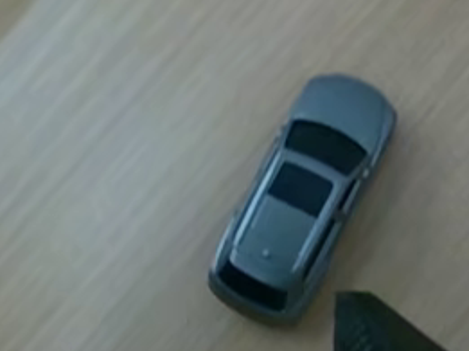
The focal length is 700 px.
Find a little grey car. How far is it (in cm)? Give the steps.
Pixel: (304, 197)
Opposite edges: (246, 314), (357, 80)
Apparent size = √((357 − 246)² + (314 − 80)²) = 259 px
Physical size ≈ 6.7 cm
Depth = focal length × physical size ÷ apparent size = 700 × 6.7 ÷ 259 = 18.1 cm
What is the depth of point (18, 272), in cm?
20.0
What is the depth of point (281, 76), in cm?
20.7
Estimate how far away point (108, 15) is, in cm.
22.5
